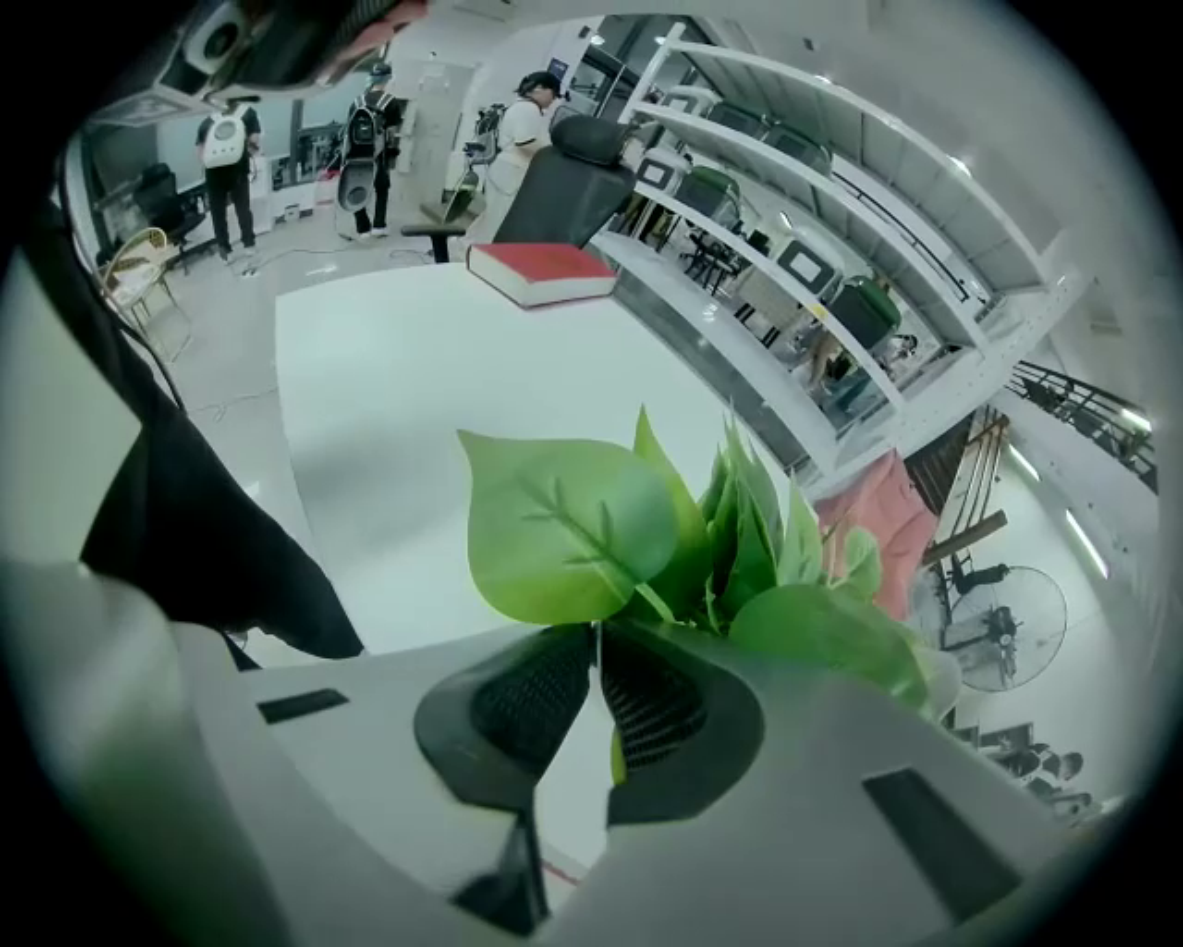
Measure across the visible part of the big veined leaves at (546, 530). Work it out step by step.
Actual size: about 7.7 cm
Opposite edges: (468, 525), (676, 539)
Apparent size = sqrt((676 - 468)^2 + (539 - 525)^2) = 208 px
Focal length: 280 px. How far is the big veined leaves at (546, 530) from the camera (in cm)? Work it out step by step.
Depth = focal length * actual size / apparent size = 280 * 7.7 / 208 = 10.4 cm
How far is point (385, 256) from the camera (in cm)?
170.1
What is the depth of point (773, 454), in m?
1.795
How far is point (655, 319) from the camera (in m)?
2.067
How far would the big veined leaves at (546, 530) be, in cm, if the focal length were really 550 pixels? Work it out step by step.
Depth = focal length * actual size / apparent size = 550 * 7.7 / 208 = 20.4 cm
